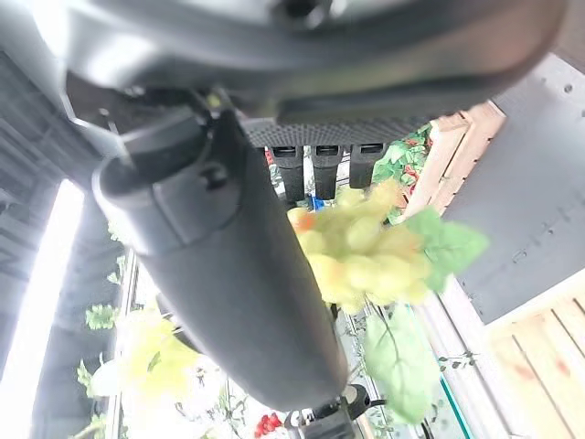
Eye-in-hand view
Range to pixel (361, 114)?
A) 27 mm
B) 39 mm
C) 57 mm
Answer: C
Estimate the distance between the camera and pixel (308, 200).
A) 178 mm
B) 408 mm
C) 269 mm
Answer: A
Estimate the distance between the camera and pixel (394, 238).
A) 80 mm
B) 18 mm
C) 171 mm
D) 38 mm
Answer: C
Is pixel (173, 285) set back farther from the camera than pixel (318, 283)?
A) Yes
B) No
Answer: B
Tell me how far into the scene pixel (515, 158) sits, measured from the camera.
A) 315 mm
B) 546 mm
Answer: B
I need to know: is pixel (544, 395) over 1000 mm from the camera?
A) Yes
B) No
Answer: B
